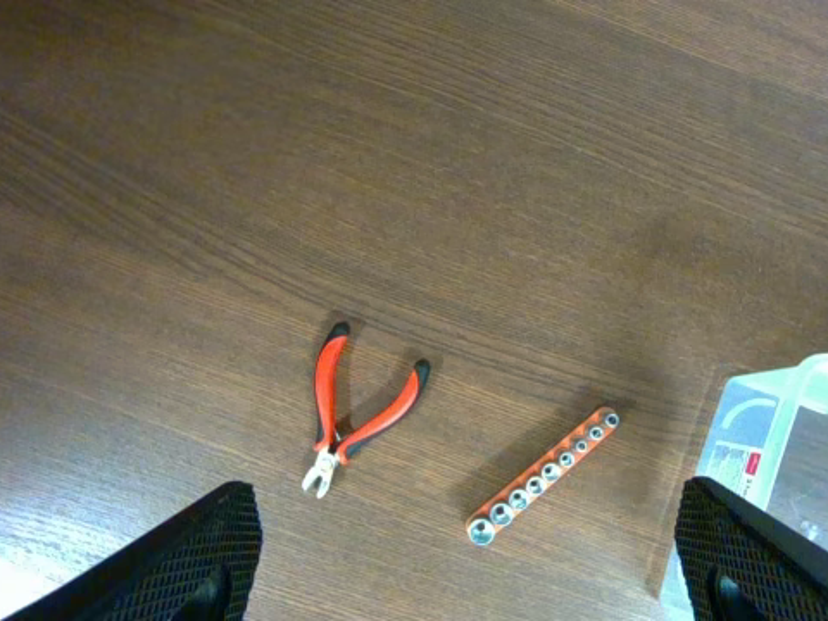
<question>Along the approach direction, how far is the orange socket rail past the fingertips?
A: 9.8 centimetres
B: 20.5 centimetres</question>
<answer>B</answer>
<question>Tell me the sideways distance I'd have to cover to line up with the orange socket rail.
A: left by 3.7 centimetres
B: right by 3.7 centimetres</question>
<answer>B</answer>
<question>Which way is the pliers from the fingertips, left or right, and how far?
A: right by 8.8 centimetres
B: left by 8.8 centimetres</question>
<answer>B</answer>
<question>how far forward must the claw go to be level with the pliers
A: 12.0 centimetres
B: 37.4 centimetres
C: 21.2 centimetres
D: 6.8 centimetres</question>
<answer>C</answer>
